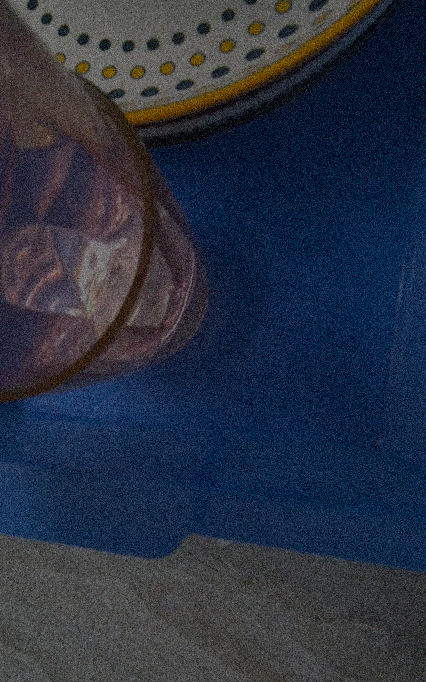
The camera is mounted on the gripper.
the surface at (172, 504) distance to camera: 10.6 cm
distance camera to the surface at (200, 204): 20.7 cm
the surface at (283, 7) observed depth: 17.7 cm
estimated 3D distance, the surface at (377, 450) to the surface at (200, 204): 12.4 cm
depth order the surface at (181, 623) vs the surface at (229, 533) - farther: the surface at (181, 623)
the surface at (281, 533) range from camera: 10.4 cm
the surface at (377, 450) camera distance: 18.4 cm
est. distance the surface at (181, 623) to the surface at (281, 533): 12.7 cm
